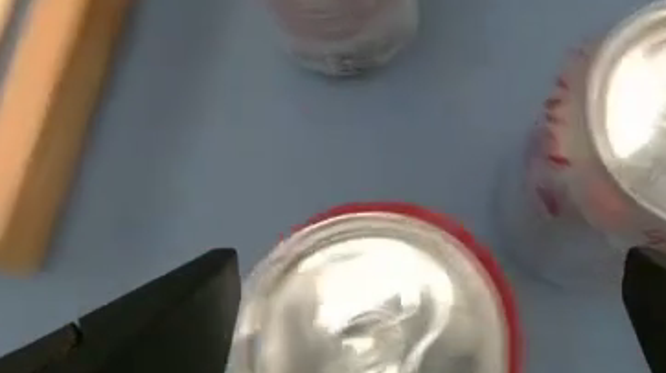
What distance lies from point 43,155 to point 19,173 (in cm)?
1.3

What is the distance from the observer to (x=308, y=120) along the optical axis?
0.269 metres

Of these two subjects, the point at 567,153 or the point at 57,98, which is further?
the point at 57,98

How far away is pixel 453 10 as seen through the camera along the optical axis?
0.278 m

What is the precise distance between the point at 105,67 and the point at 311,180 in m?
0.111

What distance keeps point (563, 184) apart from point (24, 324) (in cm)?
22.3

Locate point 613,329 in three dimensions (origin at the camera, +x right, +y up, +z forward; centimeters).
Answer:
(11.5, -5.9, 23.7)

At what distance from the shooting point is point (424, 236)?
13.0 centimetres

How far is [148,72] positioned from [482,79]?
0.155 m

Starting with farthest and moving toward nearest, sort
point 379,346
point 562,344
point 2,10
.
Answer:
1. point 2,10
2. point 562,344
3. point 379,346

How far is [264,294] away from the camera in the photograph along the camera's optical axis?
12.9 centimetres

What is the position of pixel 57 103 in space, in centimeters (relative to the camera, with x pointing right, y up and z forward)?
(-11.5, 3.5, 25.7)

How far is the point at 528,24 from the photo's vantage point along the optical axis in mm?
273

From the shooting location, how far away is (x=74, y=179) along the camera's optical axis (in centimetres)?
27.1

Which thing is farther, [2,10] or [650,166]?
[2,10]

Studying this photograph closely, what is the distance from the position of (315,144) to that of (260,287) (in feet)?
0.469

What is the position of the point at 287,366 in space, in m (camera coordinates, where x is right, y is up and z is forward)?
(-0.009, -0.037, 0.125)

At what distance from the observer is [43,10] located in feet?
0.849

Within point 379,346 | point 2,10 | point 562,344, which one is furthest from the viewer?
point 2,10

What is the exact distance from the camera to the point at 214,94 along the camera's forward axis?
27.6 cm

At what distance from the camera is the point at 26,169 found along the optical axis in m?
0.247

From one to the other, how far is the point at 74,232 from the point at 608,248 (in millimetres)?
214

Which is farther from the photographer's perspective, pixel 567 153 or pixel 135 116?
pixel 135 116
